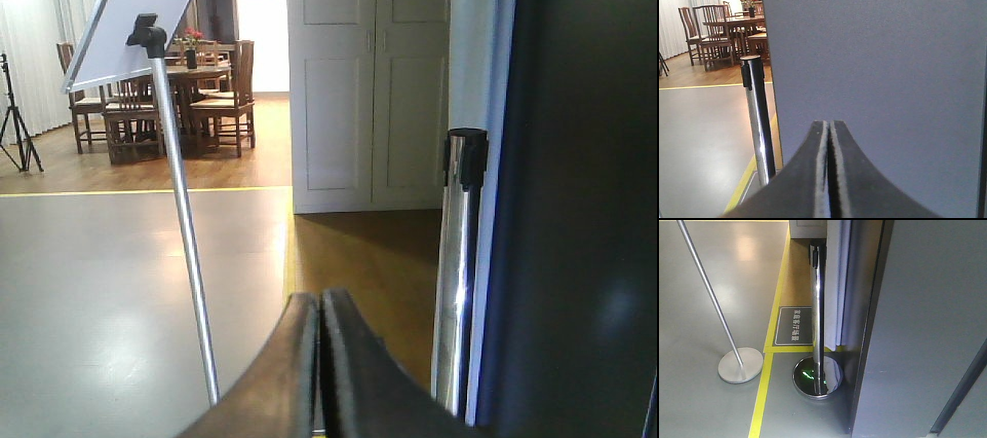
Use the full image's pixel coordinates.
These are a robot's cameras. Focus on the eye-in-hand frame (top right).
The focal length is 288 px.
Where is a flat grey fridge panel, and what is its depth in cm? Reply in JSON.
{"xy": [887, 27], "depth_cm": 47.6}
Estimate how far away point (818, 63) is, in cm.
49.9
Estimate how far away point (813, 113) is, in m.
0.53
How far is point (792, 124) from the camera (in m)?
0.53
